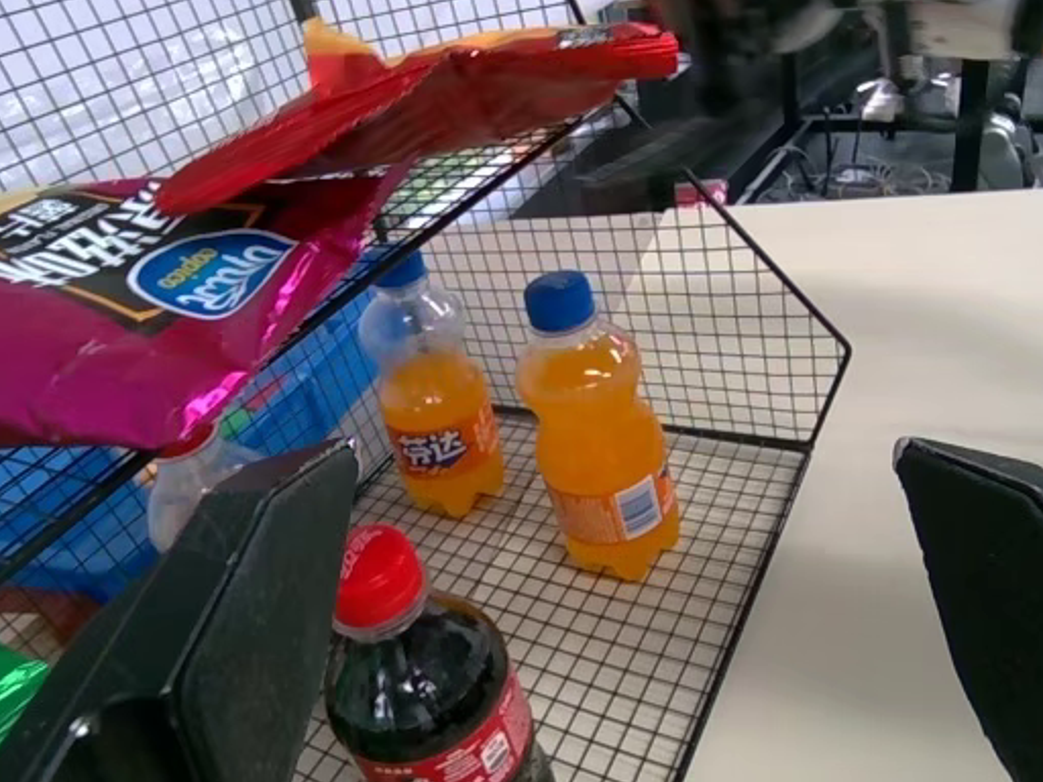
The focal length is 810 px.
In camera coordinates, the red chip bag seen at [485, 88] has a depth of 21 cm.
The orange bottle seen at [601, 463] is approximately 5 cm in width.
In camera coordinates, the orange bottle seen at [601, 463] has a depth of 35 cm.
